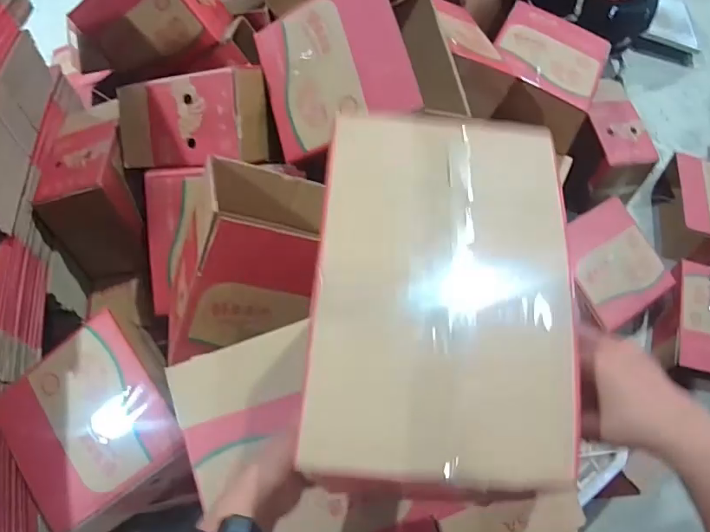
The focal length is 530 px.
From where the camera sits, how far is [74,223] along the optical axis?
3.340ft

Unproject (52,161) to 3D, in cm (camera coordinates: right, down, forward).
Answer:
(-63.8, -22.7, 98.9)

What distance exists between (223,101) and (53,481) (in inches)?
27.08

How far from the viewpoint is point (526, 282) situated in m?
0.337

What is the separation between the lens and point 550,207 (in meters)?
0.363

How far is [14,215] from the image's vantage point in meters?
0.872

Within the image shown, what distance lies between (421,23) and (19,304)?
0.931m

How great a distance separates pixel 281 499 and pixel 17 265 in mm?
775

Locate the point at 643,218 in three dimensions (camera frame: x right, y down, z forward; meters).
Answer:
(0.903, -0.144, 1.482)

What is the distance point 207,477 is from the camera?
1.912 ft

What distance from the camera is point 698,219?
4.201ft

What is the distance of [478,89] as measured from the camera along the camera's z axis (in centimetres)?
106.1

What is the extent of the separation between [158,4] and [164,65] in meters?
0.168

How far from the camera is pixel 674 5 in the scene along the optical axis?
1886 millimetres

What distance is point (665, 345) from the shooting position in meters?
1.208

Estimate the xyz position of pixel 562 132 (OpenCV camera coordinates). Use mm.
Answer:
(517, -321, 1213)

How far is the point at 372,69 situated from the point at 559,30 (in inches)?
29.12
